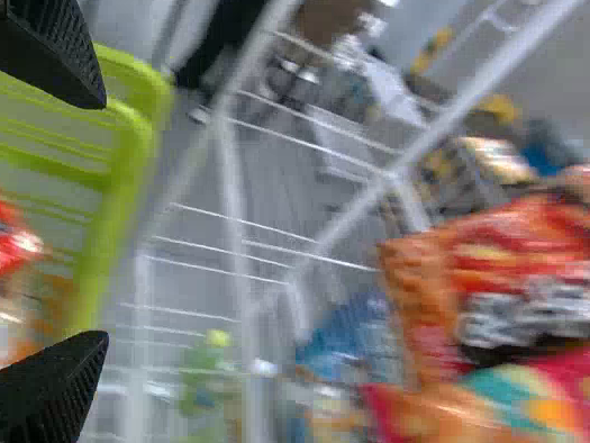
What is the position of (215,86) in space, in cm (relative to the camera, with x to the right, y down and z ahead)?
(-37.3, -63.5, 205.5)

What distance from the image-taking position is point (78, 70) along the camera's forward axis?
125 millimetres

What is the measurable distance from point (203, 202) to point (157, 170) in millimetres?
225

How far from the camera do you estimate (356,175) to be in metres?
2.355

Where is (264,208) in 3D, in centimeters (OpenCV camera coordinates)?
(-13.2, -5.6, 191.1)

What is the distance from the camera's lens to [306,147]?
232.9cm

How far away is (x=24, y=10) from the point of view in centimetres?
10.1

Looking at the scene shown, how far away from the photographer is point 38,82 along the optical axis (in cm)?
12.9

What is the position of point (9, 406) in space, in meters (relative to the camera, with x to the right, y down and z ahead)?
(-0.064, 0.042, 0.098)

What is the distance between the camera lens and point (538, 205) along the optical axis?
37.0 cm

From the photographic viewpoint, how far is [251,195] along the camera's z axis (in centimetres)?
192.5

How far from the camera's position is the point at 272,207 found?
1.939 meters

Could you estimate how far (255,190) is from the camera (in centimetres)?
195.1

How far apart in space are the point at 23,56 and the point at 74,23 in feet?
0.054
